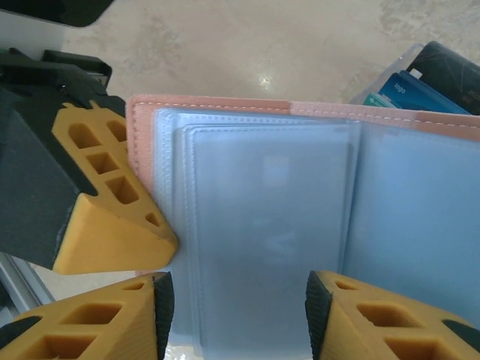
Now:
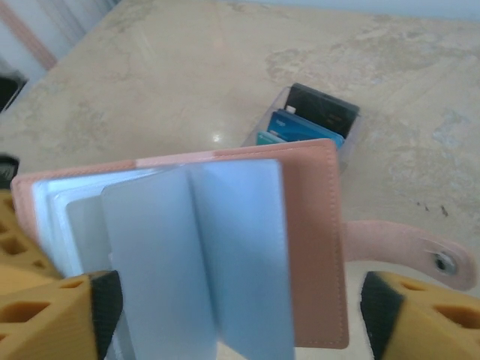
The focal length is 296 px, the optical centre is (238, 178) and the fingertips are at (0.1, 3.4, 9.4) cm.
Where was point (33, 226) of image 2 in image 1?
[148, 164]
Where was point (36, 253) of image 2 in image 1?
[148, 203]
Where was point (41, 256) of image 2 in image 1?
[154, 206]
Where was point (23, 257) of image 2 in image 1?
[135, 208]
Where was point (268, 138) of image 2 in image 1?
[381, 103]
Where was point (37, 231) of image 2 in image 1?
[153, 172]
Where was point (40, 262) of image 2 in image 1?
[152, 215]
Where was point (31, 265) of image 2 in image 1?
[144, 220]
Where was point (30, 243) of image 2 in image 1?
[141, 188]
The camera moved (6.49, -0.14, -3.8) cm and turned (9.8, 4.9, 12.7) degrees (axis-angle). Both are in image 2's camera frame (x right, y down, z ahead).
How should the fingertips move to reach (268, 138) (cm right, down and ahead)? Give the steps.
Match in image 1: (381, 103)
Lens distortion: small
Without the rotation = (381, 103) rotated by (-9.8, -4.9, -12.7) degrees = (334, 132)
Disparity in x = 334 - 268 = 66 px
Pixels from centre = 334 - 238 = 96 px
Depth = (focal length * move right - pixels from centre * move ahead) / disparity = (296 * 6.49 - 96 * (-3.8)) / 66 = (1921.04 - (-364.8)) / 66 = 2285.84 / 66 = 34.6 cm
Right of the camera = (x - centre x) * depth / focal length = (268 - 238) * 34.6 / 296 = 3.5 cm
Down from the camera = (y - centre y) * depth / focal length = (138 - 178) * 34.6 / 296 = -4.7 cm
From the fingertips = (right, down, depth) - fingertips = (3.5, -4.7, 34.6) - (0.1, 3.4, 9.4) = (3.4, -8.1, 25.2) cm
Is that point where the fingertips would close? no
